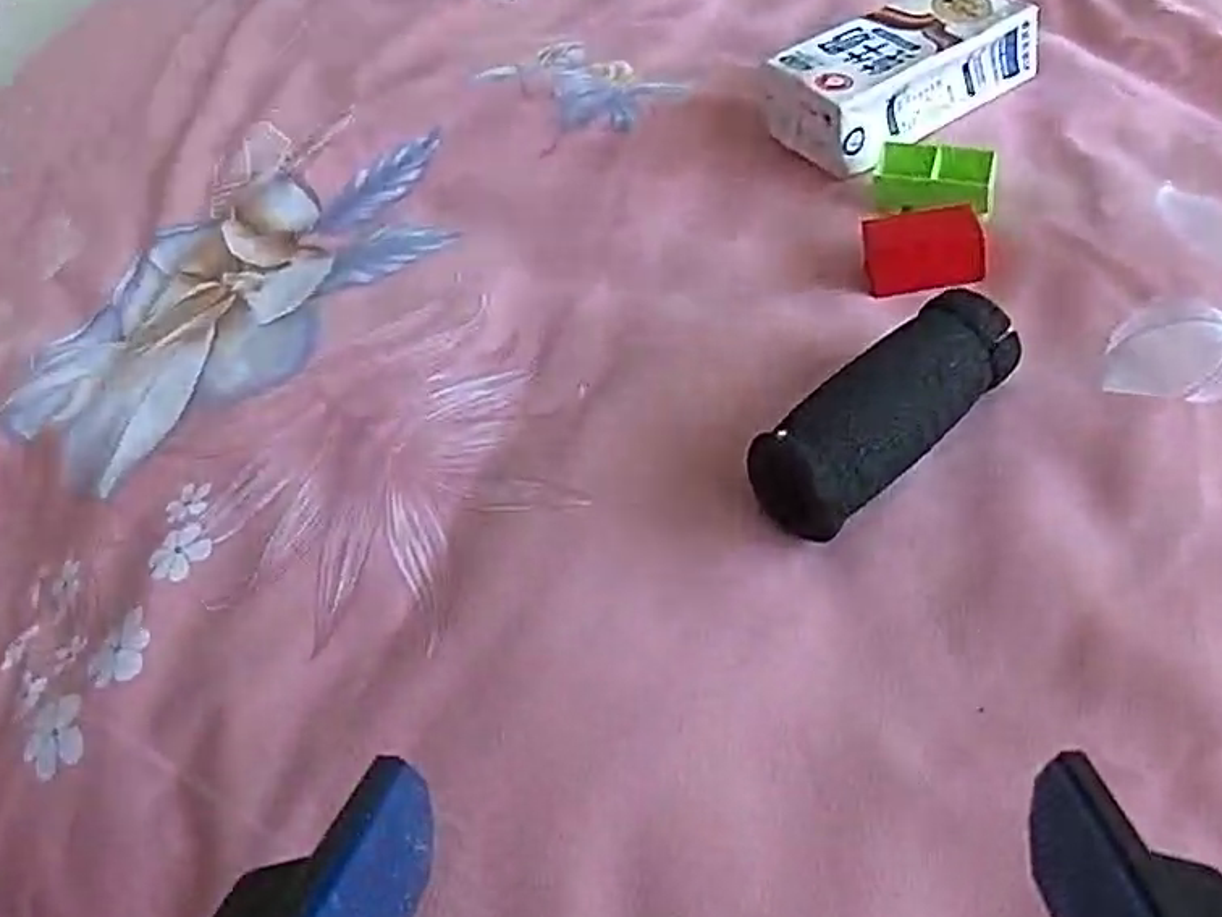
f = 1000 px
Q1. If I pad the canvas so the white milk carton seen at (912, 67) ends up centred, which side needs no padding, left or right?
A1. left

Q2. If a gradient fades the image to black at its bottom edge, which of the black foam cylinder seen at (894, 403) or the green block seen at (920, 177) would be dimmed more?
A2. the black foam cylinder

